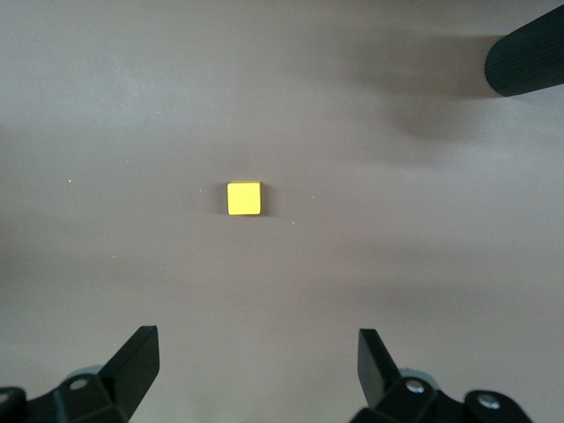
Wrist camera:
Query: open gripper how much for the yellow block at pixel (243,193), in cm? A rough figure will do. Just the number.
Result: 5
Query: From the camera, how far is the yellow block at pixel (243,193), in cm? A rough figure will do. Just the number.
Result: 53
